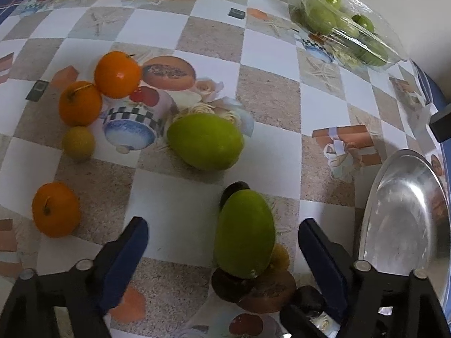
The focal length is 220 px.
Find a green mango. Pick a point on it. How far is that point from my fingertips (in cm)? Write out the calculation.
Where the fingertips would meet: at (220, 215), depth ≈ 13.1 cm
Green mango: at (246, 231), depth ≈ 11.4 cm
Forward = object depth - fingertip depth = 11.4 - 13.1 = -1.7 cm
Right of the fingertips ≈ 1.4 cm
Down from the fingertips ≈ 0.4 cm
Distance = √(forward² + right² + down²) = √((-1.7)² + 1.4² + 0.4²) = 2.2 cm
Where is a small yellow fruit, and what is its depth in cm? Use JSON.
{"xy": [78, 143], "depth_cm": 13.5}
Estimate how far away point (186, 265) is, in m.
0.143
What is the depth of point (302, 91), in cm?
21.7
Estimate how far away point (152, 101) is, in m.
0.179
